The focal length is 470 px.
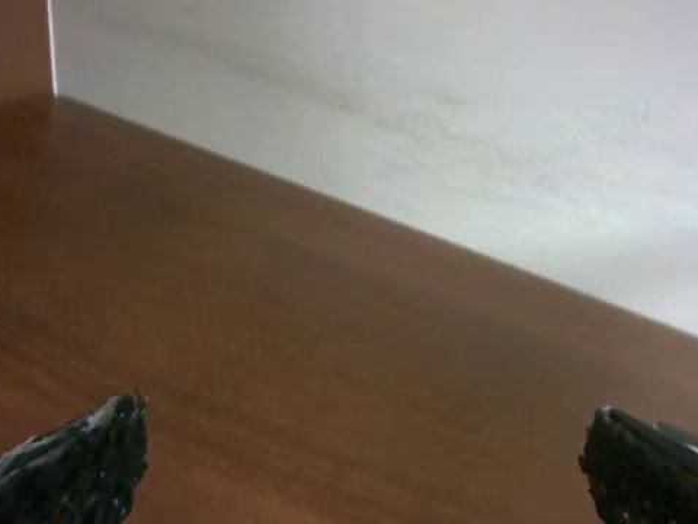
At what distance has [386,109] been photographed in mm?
570

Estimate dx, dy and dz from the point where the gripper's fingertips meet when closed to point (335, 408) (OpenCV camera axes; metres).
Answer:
(-0.014, 0.068, 0.235)

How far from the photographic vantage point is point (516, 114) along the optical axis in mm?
535

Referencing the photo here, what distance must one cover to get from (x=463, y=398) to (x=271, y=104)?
429mm

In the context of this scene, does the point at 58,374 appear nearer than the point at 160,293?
Yes

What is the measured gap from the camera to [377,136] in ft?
1.93

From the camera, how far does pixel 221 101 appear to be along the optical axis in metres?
0.62

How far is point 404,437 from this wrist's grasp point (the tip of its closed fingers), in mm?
247

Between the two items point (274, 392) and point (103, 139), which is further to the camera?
point (103, 139)

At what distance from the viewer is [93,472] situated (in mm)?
77

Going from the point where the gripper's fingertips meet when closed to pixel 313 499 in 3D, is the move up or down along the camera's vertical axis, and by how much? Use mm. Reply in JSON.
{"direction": "down", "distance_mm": 101}

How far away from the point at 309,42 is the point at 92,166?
28.1 centimetres

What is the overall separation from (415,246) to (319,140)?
0.603 feet

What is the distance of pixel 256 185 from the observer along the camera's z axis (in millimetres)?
604

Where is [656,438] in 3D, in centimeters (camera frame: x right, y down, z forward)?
(5.4, 3.1, 7.9)

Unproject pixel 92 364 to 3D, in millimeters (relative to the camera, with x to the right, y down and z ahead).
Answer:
(-162, 65, 306)

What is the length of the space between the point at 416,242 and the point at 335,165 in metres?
0.15

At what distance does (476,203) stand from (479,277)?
0.10m

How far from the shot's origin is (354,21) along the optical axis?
538 mm

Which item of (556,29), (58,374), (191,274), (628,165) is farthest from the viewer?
(628,165)

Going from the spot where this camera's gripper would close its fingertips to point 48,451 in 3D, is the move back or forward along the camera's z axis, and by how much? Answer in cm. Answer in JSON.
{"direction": "back", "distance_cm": 2.2}

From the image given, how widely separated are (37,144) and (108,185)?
0.366 ft

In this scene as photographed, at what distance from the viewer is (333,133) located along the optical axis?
599 millimetres

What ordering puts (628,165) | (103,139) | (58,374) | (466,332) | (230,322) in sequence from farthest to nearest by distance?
(103,139) > (628,165) > (466,332) > (230,322) > (58,374)

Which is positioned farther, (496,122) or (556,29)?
(496,122)

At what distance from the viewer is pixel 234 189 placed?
57.5cm

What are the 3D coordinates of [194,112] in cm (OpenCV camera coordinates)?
(-20.4, -19.7, 63.6)
